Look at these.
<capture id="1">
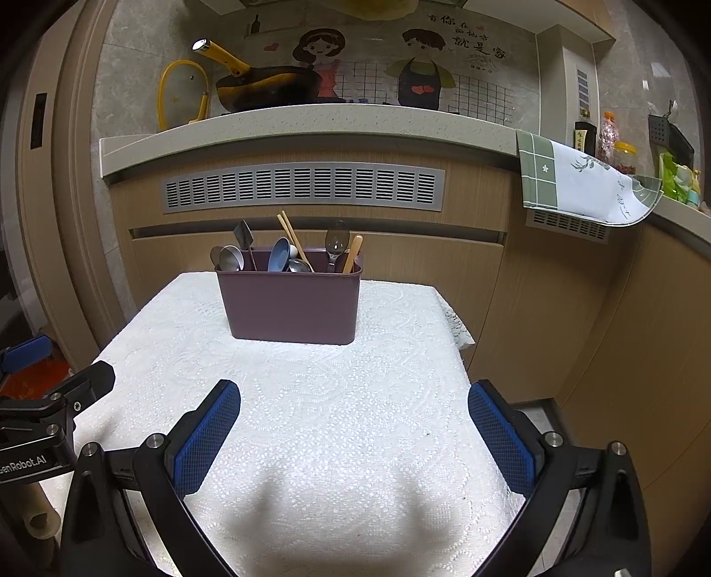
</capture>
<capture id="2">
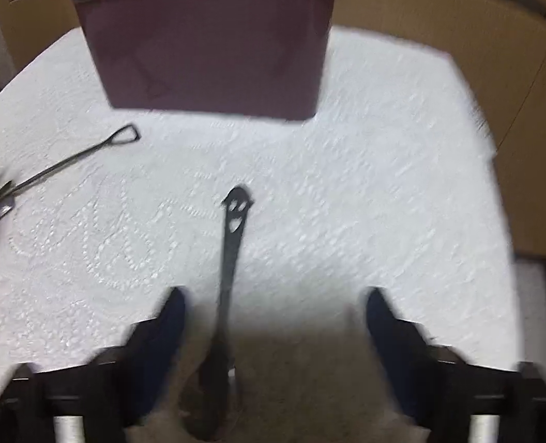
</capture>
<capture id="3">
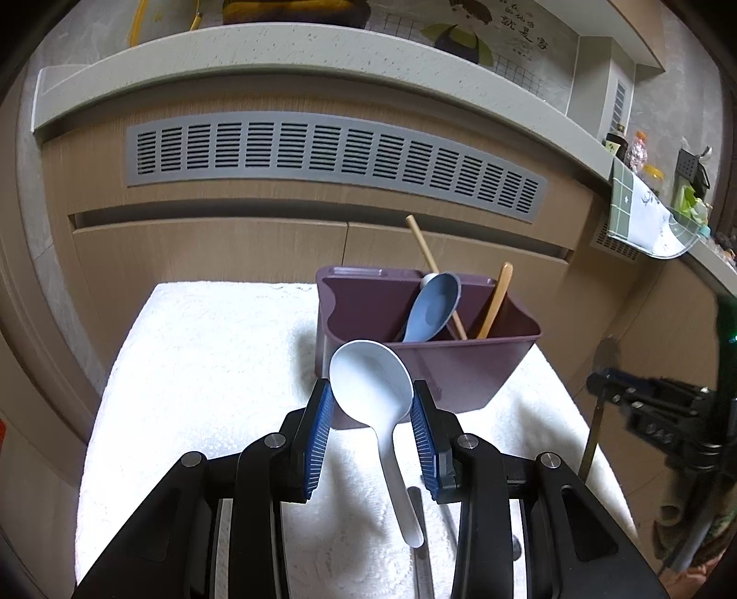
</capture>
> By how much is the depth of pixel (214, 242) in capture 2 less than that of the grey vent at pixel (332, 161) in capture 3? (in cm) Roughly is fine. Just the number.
12
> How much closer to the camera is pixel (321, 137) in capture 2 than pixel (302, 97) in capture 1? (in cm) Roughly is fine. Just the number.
37
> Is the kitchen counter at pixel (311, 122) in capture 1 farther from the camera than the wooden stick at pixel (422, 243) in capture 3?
yes
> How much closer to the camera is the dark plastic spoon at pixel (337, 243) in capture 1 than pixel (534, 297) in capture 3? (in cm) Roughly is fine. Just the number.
12
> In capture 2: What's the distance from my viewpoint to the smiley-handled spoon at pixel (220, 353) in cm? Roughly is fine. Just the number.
14
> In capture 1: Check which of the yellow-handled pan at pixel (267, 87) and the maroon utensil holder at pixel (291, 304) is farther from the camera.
yellow-handled pan
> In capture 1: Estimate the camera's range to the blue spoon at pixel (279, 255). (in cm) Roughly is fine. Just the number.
36
